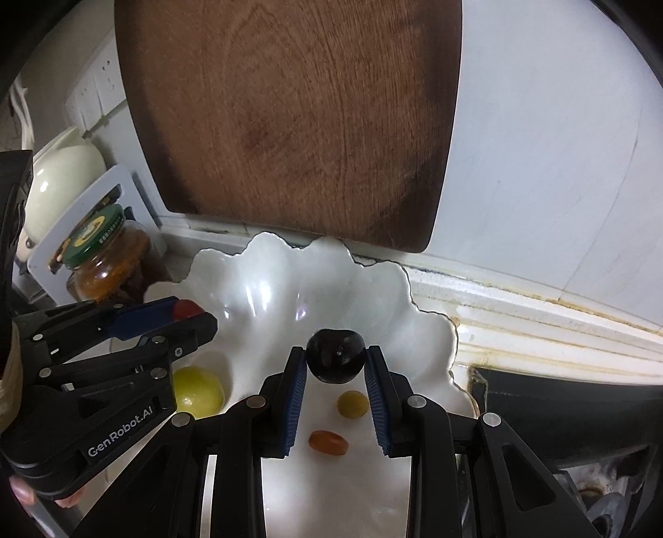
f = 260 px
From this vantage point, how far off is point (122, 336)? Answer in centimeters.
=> about 10.9 centimetres
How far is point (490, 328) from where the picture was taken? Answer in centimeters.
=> about 22.5 centimetres
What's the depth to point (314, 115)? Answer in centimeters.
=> about 11.9 centimetres
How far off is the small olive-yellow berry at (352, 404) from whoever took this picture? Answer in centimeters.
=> about 17.3 centimetres
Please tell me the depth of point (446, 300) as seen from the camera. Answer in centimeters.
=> about 22.5 centimetres
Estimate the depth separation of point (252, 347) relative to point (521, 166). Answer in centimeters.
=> about 10.4 centimetres
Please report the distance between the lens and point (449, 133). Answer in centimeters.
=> about 10.2 centimetres
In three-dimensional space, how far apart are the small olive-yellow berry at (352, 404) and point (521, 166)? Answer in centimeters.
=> about 20.5 centimetres
